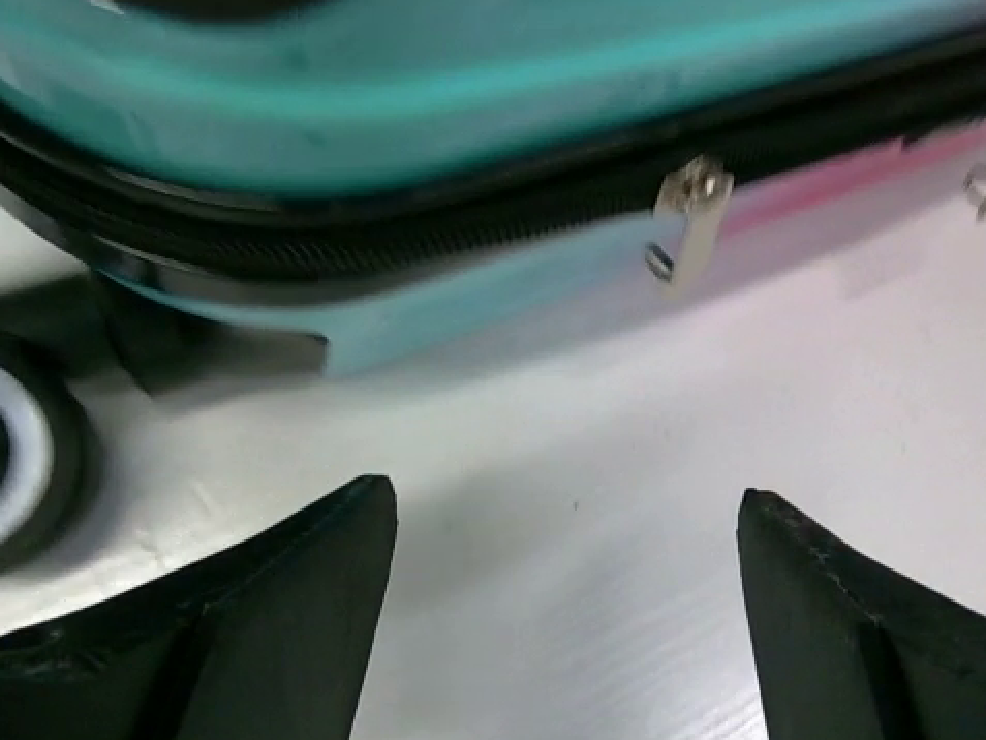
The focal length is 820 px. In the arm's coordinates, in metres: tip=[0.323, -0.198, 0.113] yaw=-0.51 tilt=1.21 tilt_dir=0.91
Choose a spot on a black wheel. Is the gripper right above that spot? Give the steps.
Black wheel: pixel (13, 439)
Going straight down, the gripper lands at: (456, 559)
Error right in the picture ≈ -0.101 m
Error up in the picture ≈ 0.013 m
Picture right, in the arm's axes = (cos(yaw), sin(yaw)) = (cos(-0.51), sin(-0.51)) = (0.873, -0.488)
Picture up, in the arm's axes = (-sin(yaw), cos(yaw)) = (0.488, 0.873)
Move = error right × picture right + error up × picture up = -0.101 × (0.873, -0.488) + 0.013 × (0.488, 0.873) = (-0.082, 0.061) m
New position = tip + move = (0.323, -0.198) + (-0.082, 0.061) = (0.241, -0.137) m
Length of the move = √((-0.082)² + 0.061²) = 0.102 m
Lined up (within 0.02 m)? 0.102 ≥ 0.02, so no
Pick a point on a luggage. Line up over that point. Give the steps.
Luggage: pixel (385, 160)
Going straight down, the gripper lands at: (456, 559)
Error right in the picture ≈ -0.039 m
Error up in the picture ≈ 0.038 m
Picture right, in the arm's axes = (cos(yaw), sin(yaw)) = (cos(-0.51), sin(-0.51)) = (0.873, -0.488)
Picture up, in the arm's axes = (-sin(yaw), cos(yaw)) = (0.488, 0.873)
Move = error right × picture right + error up × picture up = -0.039 × (0.873, -0.488) + 0.038 × (0.488, 0.873) = (-0.016, 0.052) m
New position = tip + move = (0.323, -0.198) + (-0.016, 0.052) = (0.307, -0.146) m
Length of the move = √((-0.016)² + 0.052²) = 0.054 m
Lined up before the move (within 0.02 m)? 0.054 ≥ 0.02, so no
